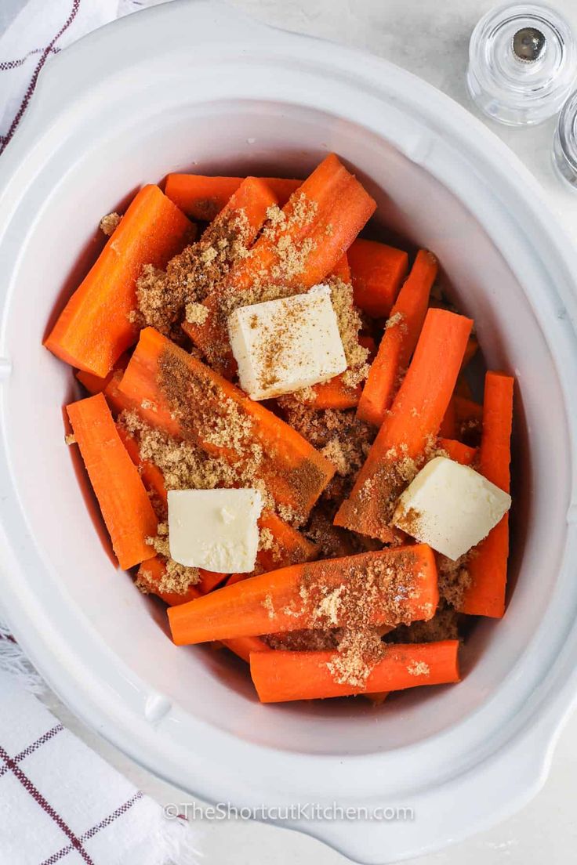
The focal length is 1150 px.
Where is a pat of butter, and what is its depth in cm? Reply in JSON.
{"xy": [286, 343], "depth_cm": 44.3}
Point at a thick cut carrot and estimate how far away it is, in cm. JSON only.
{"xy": [317, 596], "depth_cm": 44.3}
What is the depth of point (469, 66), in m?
0.517
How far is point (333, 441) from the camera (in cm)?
46.2
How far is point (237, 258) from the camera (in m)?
0.453
